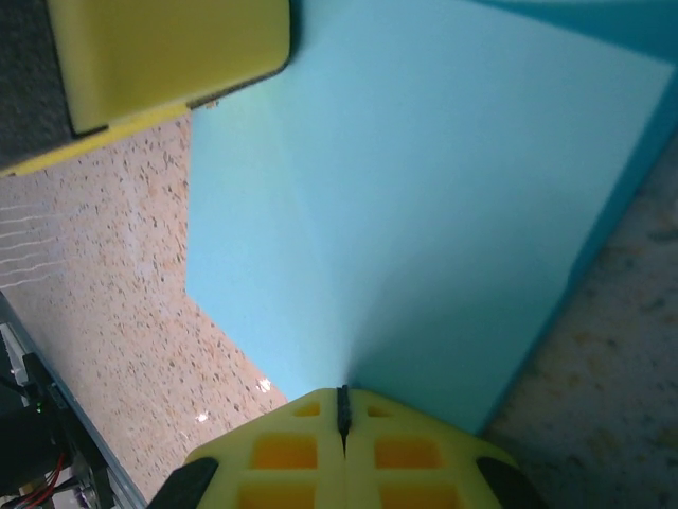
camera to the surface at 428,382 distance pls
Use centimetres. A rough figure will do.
8
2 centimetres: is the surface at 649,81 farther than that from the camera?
Yep.
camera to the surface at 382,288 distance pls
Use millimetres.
79
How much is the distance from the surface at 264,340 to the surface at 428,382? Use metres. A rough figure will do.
0.05
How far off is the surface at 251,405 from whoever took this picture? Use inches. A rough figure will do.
5
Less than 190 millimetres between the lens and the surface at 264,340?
Yep.
